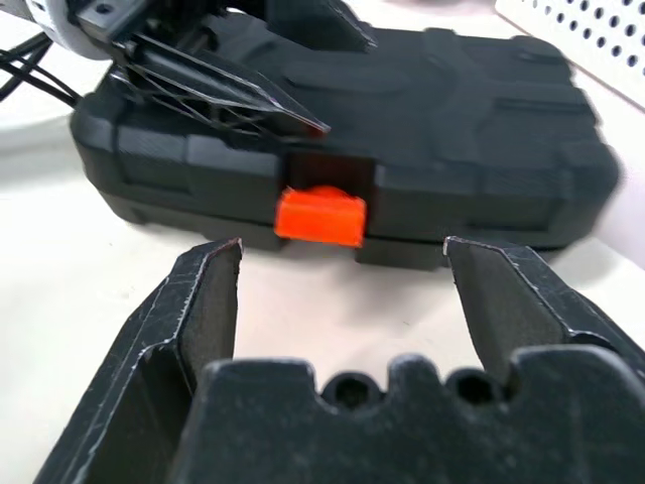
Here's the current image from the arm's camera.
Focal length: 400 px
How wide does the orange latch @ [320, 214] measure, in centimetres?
Just about 3.3 centimetres.
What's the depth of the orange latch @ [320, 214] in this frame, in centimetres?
It's roughly 14.8 centimetres from the lens.
